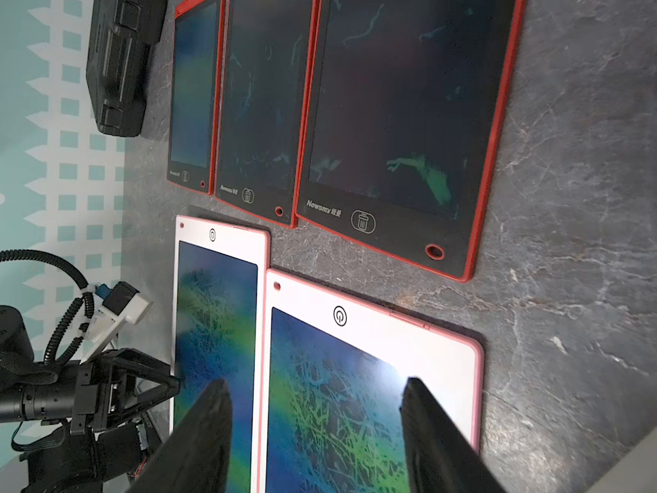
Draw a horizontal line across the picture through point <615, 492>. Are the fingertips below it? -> no
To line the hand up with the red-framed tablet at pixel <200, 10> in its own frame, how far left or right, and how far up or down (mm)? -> 144 left, then 93 up
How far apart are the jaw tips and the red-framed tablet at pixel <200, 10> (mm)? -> 449
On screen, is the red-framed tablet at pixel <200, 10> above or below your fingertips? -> above
